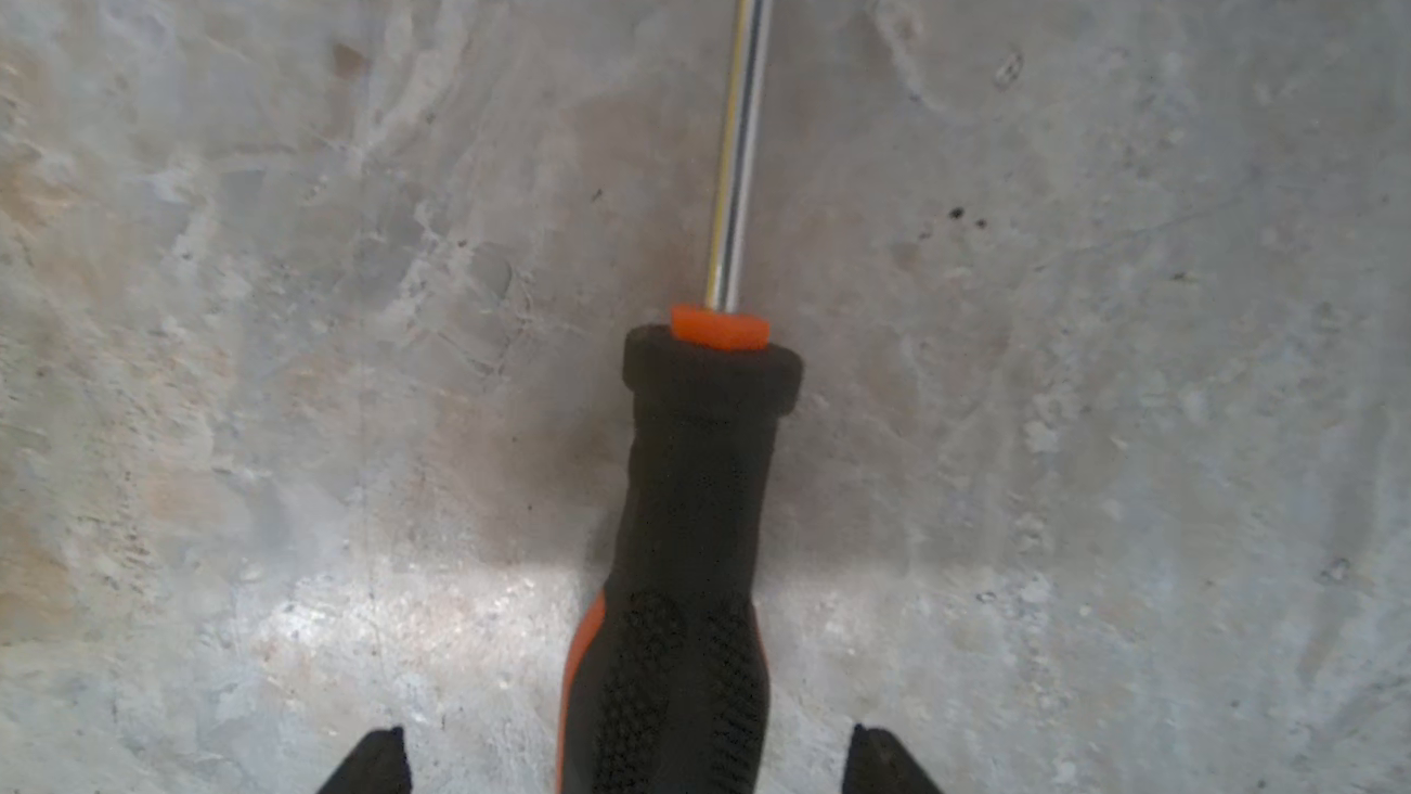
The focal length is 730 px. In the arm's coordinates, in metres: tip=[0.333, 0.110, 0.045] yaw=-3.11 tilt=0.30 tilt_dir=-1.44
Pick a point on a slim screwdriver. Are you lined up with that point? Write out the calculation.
Slim screwdriver: at (678, 669)
Going straight down, the gripper lands at: (643, 737)
Error right in the image ≈ 0.004 m
Error up in the image ≈ 0.008 m
Image right, in the arm's axes = (cos(yaw), sin(yaw)) = (cos(-3.11), sin(-3.11)) = (-1.000, -0.032)
Image up, in the arm's axes = (-sin(yaw), cos(yaw)) = (0.032, -1.000)
Move = error right × image right + error up × image up = 0.004 × (-1.000, -0.032) + 0.008 × (0.032, -1.000) = (-0.004, -0.008) m
New position = tip + move = (0.333, 0.110) + (-0.004, -0.008) = (0.329, 0.102) m
Length of the move = √((-0.004)² + (-0.008)²) = 0.009 m
Lined up (within 0.02 m)? 0.009 < 0.02, so yes
